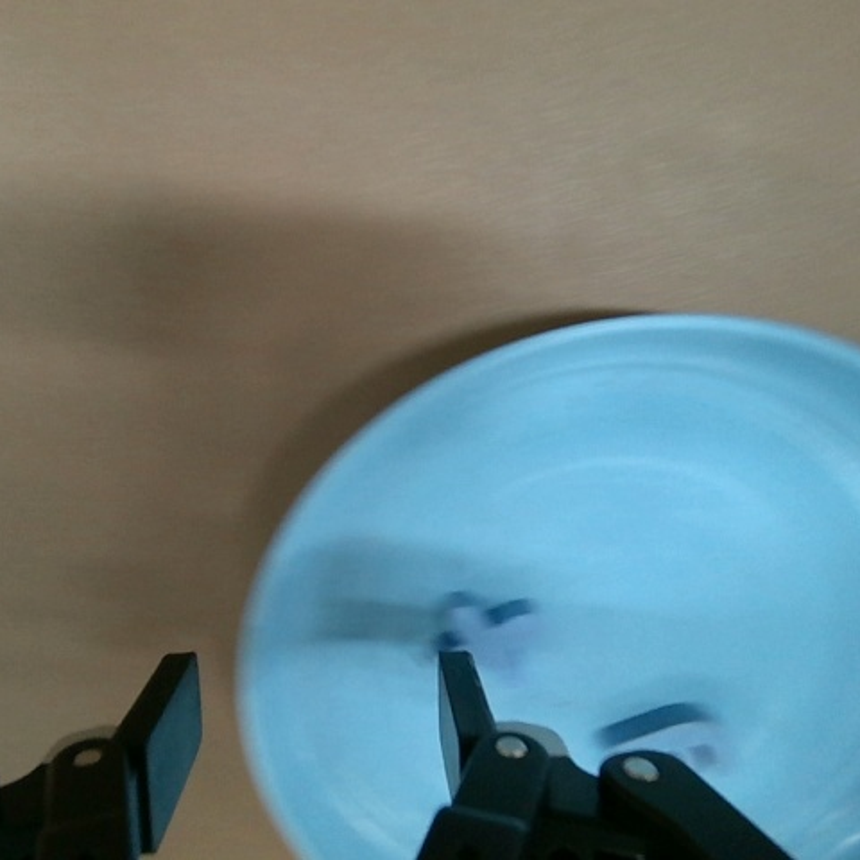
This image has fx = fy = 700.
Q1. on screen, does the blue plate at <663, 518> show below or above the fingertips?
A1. Above

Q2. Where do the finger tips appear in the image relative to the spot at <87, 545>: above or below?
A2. Below

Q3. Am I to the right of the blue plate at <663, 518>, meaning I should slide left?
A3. No

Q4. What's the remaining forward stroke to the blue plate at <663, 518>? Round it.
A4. 2 centimetres

